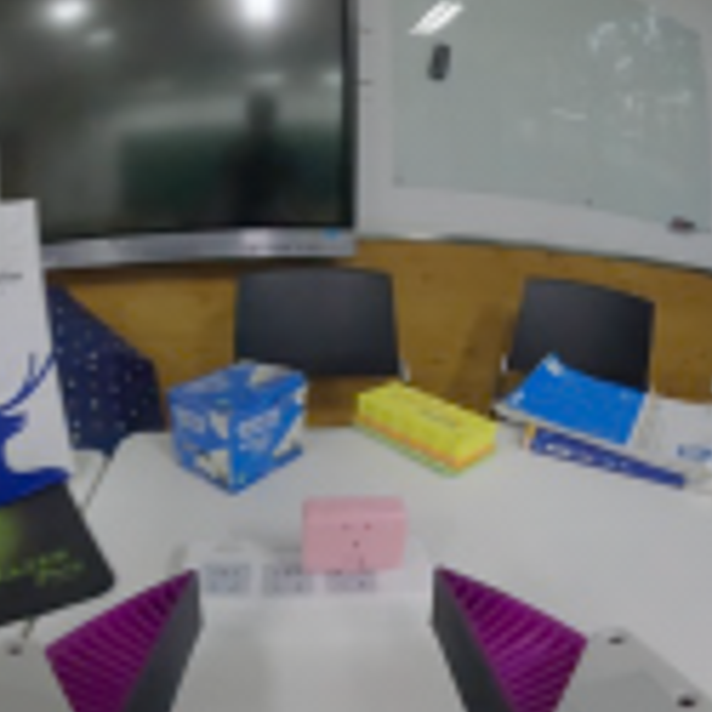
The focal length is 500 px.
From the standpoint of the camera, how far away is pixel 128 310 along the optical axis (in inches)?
57.20

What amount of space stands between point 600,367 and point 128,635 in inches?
57.09

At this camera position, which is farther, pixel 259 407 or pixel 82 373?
pixel 82 373

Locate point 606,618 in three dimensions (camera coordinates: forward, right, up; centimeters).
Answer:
(30.5, 19.6, -19.3)

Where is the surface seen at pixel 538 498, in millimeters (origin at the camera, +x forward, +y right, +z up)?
(466, 186, -140)

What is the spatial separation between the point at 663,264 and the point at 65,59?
2.239m

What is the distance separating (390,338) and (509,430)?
2.418 feet

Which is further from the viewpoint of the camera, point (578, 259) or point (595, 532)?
point (578, 259)

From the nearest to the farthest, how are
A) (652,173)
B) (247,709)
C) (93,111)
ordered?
(247,709)
(93,111)
(652,173)

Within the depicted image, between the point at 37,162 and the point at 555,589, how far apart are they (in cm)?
156.1

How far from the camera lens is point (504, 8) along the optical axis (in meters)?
1.332

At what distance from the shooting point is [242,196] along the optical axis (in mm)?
1325

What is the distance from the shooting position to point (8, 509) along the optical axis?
1.249 ft

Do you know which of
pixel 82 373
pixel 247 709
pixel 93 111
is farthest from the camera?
pixel 93 111

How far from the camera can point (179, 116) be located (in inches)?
47.70

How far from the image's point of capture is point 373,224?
1541 mm

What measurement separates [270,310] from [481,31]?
1.165 m

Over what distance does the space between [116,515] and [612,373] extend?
1.335m

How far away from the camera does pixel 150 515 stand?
0.412 m

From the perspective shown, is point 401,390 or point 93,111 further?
point 93,111

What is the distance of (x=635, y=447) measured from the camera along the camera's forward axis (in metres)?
0.517

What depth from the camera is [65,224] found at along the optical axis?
1247 mm

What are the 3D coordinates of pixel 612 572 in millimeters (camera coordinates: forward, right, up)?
(354, 223, -178)
